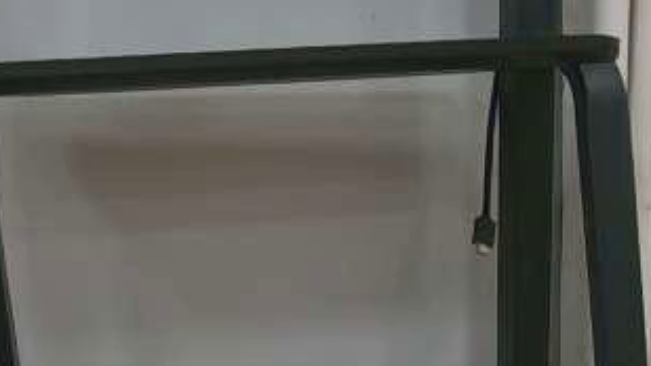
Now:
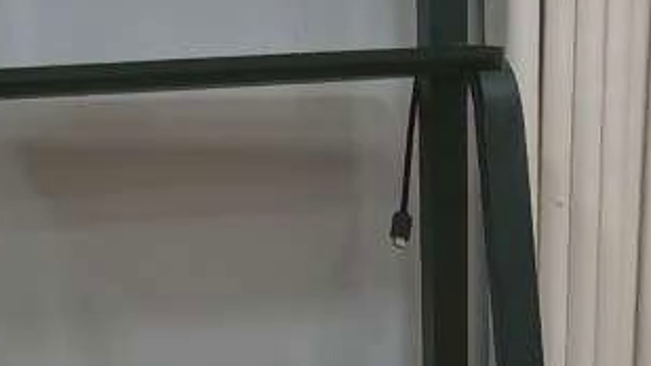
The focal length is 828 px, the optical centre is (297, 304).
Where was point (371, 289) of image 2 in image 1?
[437, 297]
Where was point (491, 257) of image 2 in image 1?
[595, 266]
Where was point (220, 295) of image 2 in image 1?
[279, 304]
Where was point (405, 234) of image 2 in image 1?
[489, 240]
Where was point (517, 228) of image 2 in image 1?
[622, 234]
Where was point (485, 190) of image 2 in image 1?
[588, 193]
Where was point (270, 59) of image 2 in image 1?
[372, 48]
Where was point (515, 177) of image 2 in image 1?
[621, 179]
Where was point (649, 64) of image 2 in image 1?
out of view
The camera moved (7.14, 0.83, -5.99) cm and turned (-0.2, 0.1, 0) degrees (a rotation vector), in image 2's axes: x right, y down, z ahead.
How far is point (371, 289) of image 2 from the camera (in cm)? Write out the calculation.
In image 1: (437, 297)
Lens distortion: small
Without the rotation = (437, 297) rotated by (0.2, -0.1, 0) degrees = (436, 294)
Shift in x = 436 − 371 = 65 px
Pixels from centre = 436 − 297 = 139 px
Depth = (focal length × move right − pixels from centre × move ahead) / shift = (828 × 7.14 − 139 × (-5.99)) / 65 = (5911.92 − (-832.61)) / 65 = 6744.53 / 65 = 103.8 cm
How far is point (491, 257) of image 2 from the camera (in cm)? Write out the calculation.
In image 1: (595, 266)
Lens distortion: small
Without the rotation = (595, 266) rotated by (0.2, -0.1, 0) degrees = (593, 263)
Shift in x = 593 − 491 = 102 px
Pixels from centre = 593 − 297 = 296 px
Depth = (focal length × move right − pixels from centre × move ahead) / shift = (828 × 7.14 − 296 × (-5.99)) / 102 = (5911.92 − (-1773.04)) / 102 = 7684.96 / 102 = 75.3 cm
